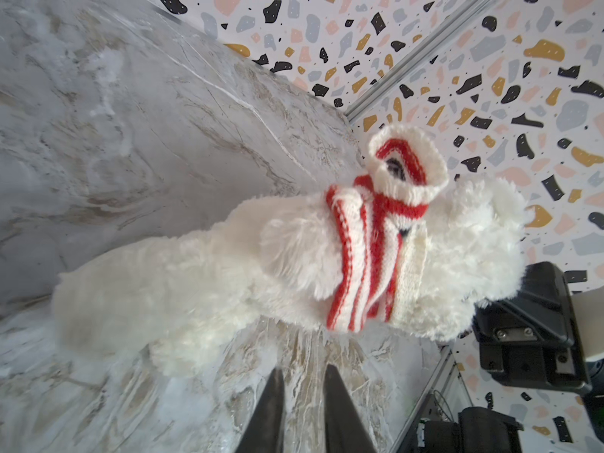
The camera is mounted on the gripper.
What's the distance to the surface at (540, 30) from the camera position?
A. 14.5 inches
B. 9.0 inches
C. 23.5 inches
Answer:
C
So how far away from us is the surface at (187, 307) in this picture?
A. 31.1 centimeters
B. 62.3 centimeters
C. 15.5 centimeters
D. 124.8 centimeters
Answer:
C
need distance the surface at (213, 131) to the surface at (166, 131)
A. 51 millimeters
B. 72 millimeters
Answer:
B
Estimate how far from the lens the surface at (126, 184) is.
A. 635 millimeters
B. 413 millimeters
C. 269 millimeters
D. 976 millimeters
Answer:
C
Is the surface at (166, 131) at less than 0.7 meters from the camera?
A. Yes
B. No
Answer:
A
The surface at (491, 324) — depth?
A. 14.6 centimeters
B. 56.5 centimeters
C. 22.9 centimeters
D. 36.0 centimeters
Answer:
C
